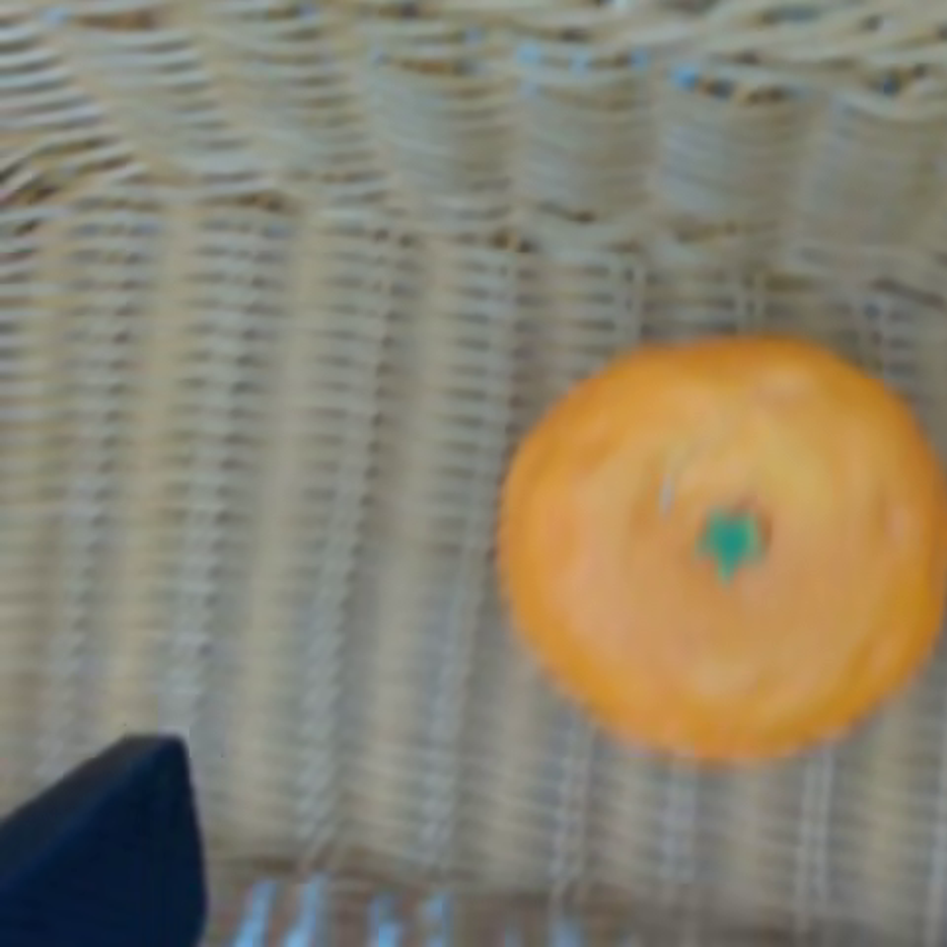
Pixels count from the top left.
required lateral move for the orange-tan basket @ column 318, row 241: Left
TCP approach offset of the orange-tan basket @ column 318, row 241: 14.1 cm
